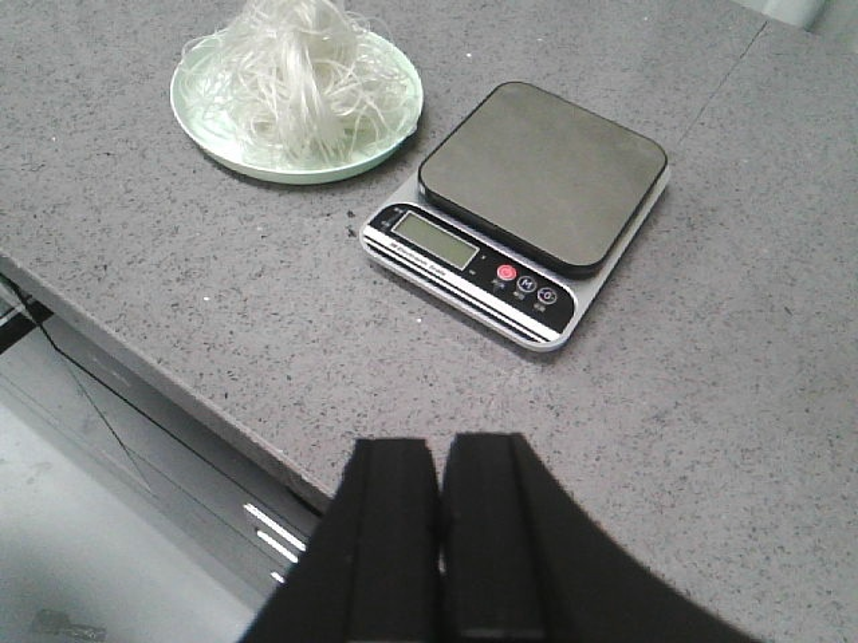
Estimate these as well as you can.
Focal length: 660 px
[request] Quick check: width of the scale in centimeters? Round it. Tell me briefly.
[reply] The real width of the scale is roughly 14 cm.
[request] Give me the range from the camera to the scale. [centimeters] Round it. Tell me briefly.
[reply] The distance between the lens and the scale is 42 cm.
